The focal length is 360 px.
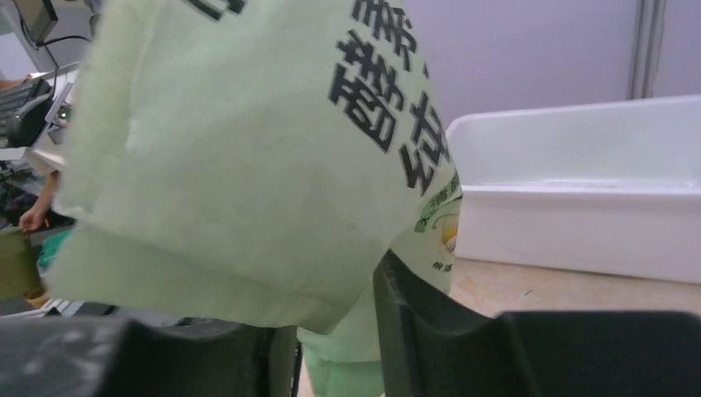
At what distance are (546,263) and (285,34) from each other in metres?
0.52

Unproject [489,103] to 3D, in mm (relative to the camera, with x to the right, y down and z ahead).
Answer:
(304, -212, 777)

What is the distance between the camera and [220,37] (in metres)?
0.08

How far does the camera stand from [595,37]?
71.3 centimetres

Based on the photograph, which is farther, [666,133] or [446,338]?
[666,133]

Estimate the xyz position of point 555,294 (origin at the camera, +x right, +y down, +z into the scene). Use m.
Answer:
(0.270, 0.123, 0.469)

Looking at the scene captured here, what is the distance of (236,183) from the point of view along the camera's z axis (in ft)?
0.26

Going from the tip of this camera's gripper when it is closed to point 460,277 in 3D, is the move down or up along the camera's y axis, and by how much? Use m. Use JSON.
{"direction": "down", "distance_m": 0.095}

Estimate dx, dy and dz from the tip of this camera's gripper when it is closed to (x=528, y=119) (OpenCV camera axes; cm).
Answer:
(33.8, -17.3, 51.9)

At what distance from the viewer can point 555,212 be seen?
0.44 meters

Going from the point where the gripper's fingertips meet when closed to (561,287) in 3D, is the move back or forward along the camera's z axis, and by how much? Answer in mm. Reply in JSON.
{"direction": "forward", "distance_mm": 328}

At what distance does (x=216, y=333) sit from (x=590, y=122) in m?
0.73

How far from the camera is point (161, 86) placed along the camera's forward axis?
0.249ft

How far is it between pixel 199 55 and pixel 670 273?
1.829 ft

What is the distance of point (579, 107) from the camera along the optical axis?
624mm

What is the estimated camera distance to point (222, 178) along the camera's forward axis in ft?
0.25

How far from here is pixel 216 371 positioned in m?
0.05

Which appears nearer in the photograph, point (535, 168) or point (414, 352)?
point (414, 352)

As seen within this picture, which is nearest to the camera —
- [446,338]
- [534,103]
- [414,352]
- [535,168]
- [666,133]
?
[446,338]

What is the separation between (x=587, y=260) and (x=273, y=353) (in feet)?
1.66

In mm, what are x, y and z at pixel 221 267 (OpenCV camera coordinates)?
(-28, 15, 78)

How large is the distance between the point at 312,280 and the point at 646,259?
500mm

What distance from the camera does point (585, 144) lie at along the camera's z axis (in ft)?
2.10

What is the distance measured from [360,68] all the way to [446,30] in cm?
70.7

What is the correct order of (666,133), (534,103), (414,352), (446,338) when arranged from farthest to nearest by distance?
(534,103)
(666,133)
(414,352)
(446,338)

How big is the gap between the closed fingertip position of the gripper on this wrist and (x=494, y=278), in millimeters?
439

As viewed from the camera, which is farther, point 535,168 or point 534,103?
point 534,103
